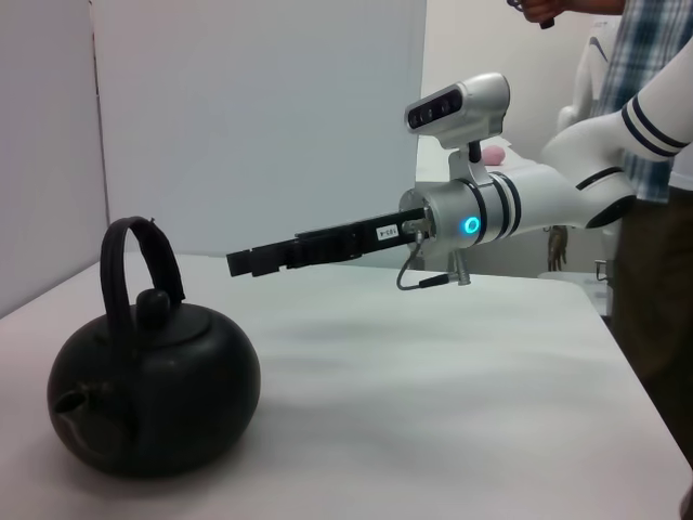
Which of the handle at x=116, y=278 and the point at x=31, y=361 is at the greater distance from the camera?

The point at x=31, y=361

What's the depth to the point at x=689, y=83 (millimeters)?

~468 mm

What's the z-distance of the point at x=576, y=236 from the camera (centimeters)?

~238.9 cm

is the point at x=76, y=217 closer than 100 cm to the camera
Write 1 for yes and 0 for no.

1

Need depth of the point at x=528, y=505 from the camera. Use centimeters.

~39.6 cm

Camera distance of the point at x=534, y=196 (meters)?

~0.506 m

